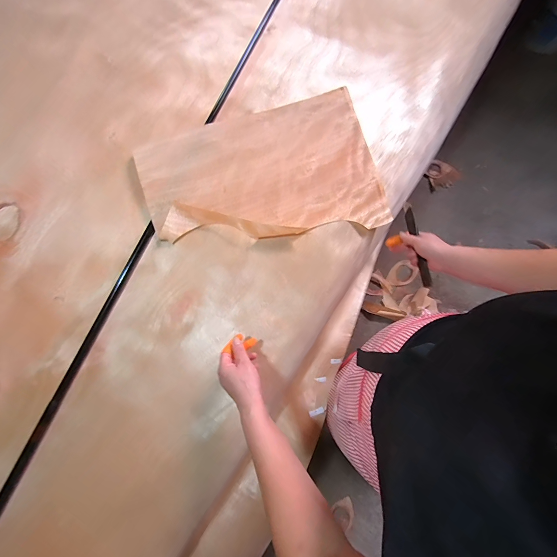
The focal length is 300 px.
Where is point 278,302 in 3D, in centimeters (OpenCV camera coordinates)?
(0.1, 5.1, 62.1)

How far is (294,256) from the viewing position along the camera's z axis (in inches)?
25.25

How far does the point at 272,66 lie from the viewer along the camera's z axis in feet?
2.355

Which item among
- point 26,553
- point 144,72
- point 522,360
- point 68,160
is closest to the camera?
point 522,360

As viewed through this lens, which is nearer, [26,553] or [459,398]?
[459,398]

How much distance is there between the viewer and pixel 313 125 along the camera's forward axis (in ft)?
2.250

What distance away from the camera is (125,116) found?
2.247 ft

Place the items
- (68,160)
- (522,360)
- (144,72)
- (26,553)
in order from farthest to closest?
(144,72) → (68,160) → (26,553) → (522,360)

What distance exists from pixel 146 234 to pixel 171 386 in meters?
0.317

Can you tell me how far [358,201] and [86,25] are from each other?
821 mm

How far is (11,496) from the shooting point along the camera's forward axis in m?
0.535

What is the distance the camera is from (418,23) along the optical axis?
0.744 m

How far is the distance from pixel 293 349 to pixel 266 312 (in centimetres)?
9.6

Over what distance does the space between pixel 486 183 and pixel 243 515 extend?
1.700m

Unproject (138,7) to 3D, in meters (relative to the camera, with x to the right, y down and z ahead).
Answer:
(-0.356, -0.691, 0.759)

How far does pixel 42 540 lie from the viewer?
52.3 centimetres

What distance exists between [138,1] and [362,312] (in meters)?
1.278

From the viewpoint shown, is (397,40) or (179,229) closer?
(179,229)

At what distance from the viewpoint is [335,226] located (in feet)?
2.142

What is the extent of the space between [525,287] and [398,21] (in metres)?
0.721

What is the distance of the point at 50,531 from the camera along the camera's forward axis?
1.729 feet

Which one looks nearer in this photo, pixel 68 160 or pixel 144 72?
pixel 68 160

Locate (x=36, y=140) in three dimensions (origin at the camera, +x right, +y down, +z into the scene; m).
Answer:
(-0.546, -0.313, 0.672)
